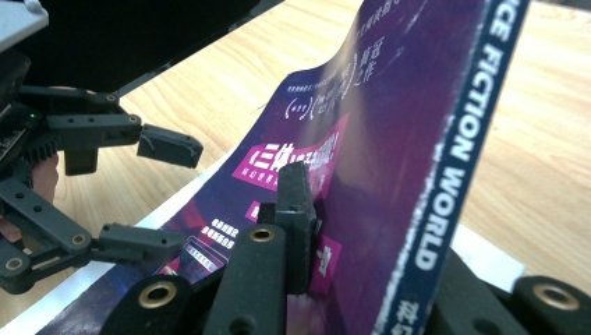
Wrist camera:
| estimated 3D distance, the spot at pixel 259,38 to the spot at pixel 473,261 (inches) | 12.6 |
| the spot at pixel 577,210 vs the spot at pixel 473,261 depth delta (inches) | 0.9 |
| est. distance the spot at pixel 140,191 to the spot at pixel 423,242 (inches) | 10.0 |
| the spot at pixel 530,130 depth from viewpoint (inches) | 8.6 |
| the spot at pixel 140,191 distance from lens (inches) | 9.9 |
| the spot at pixel 259,38 range from camera (inches) | 14.3 |
| the spot at pixel 177,23 range from camera (inches) | 48.9 |
| the spot at pixel 423,242 z-depth (inches) | 1.8 |
